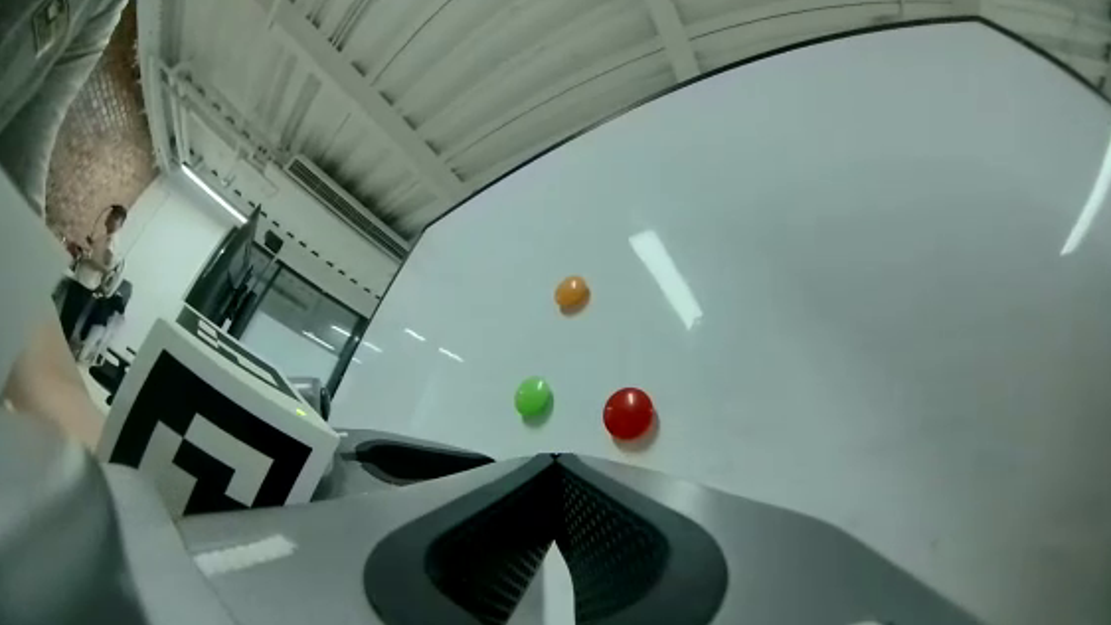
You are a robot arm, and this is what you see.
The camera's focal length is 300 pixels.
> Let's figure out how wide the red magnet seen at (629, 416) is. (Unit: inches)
Roughly 1.1 inches
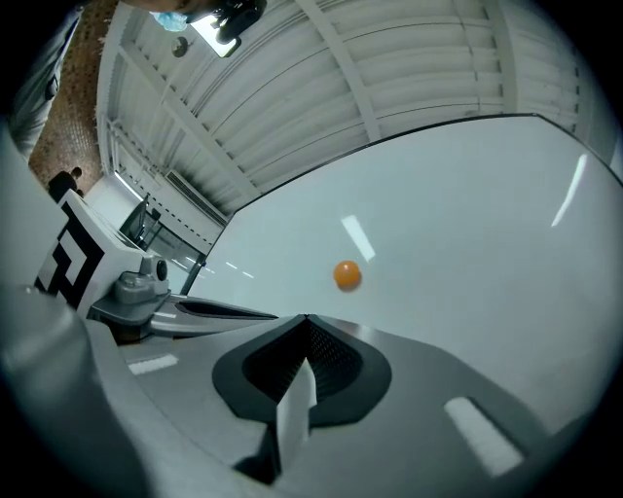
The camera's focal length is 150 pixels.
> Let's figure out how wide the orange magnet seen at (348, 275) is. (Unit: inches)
Roughly 1.2 inches
